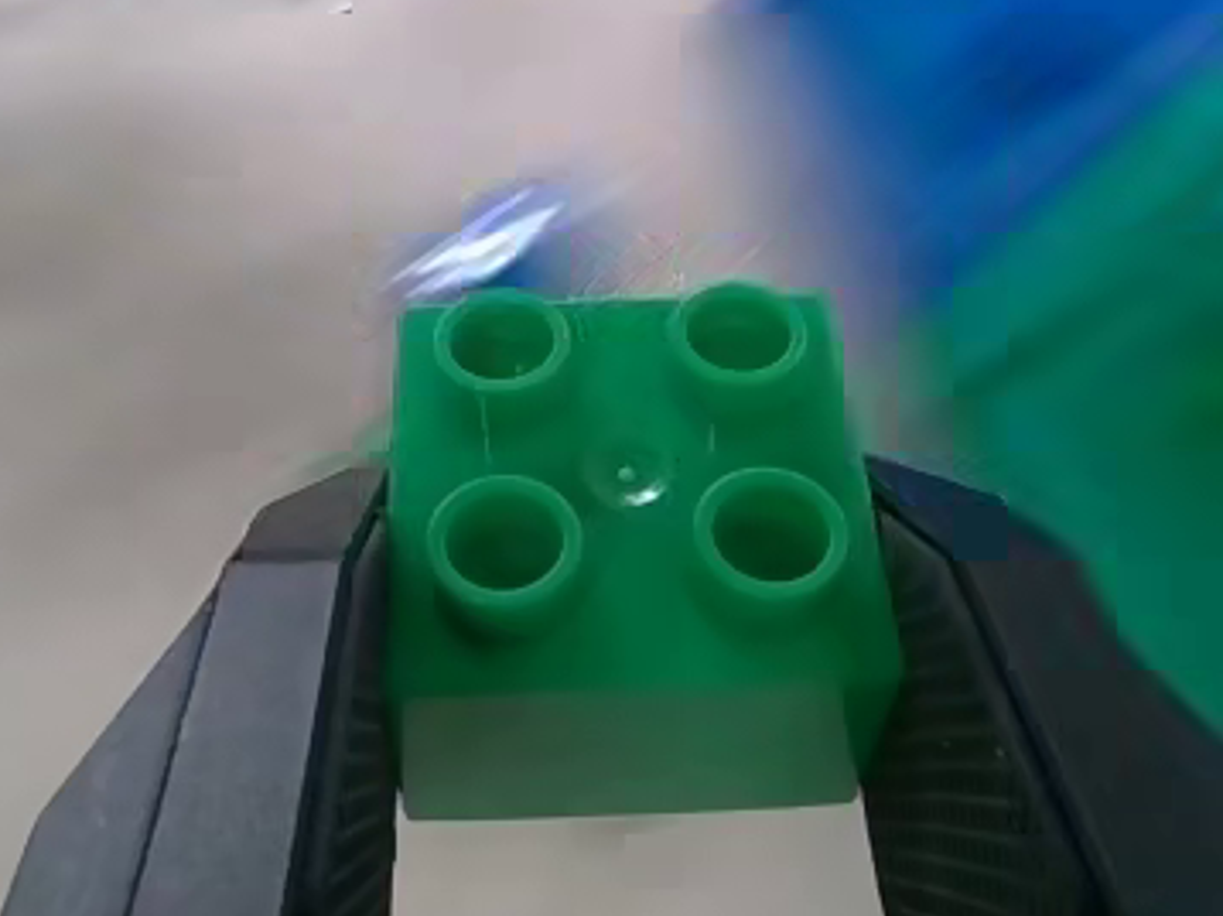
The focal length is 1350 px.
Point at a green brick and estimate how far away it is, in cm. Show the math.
Pixel: (633, 593)
Opposite edges: (631, 301), (646, 810)
Apparent size = √((646 - 631)² + (810 - 301)²) = 509 px
Actual size ≈ 3.4 cm
Distance from the camera = focal length · actual size / apparent size = 1350 · 3.4 / 509 = 9.0 cm
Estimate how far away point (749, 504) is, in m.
0.08
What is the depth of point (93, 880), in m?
0.06
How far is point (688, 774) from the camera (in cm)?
8.6
